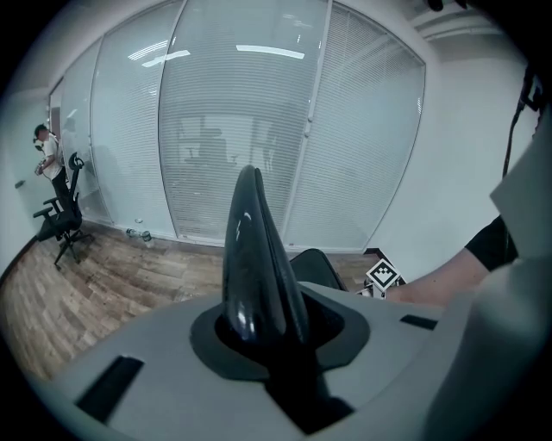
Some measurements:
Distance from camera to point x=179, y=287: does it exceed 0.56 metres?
Yes
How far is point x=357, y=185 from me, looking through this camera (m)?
1.039 metres
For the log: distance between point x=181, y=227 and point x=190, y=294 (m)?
0.701 metres
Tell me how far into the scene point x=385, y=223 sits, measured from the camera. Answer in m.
1.296 metres
